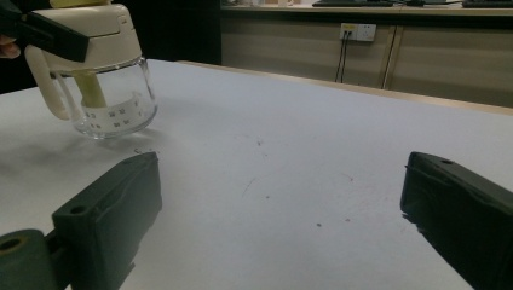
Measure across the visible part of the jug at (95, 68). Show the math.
Real size ≈ 9.9 cm
Edges: (36, 82), (142, 57)
Apparent size = √((142 − 36)² + (82 − 57)²) = 109 px
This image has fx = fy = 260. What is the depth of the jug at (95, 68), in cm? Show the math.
Depth = focal length × real size ÷ apparent size = 260 × 9.9 ÷ 109 = 23.6 cm
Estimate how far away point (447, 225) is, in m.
0.069
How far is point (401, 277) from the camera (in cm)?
15.0
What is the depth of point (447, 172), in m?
0.070
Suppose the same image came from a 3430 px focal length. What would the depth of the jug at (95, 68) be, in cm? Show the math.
Depth = focal length × real size ÷ apparent size = 3430 × 9.9 ÷ 109 = 311.5 cm
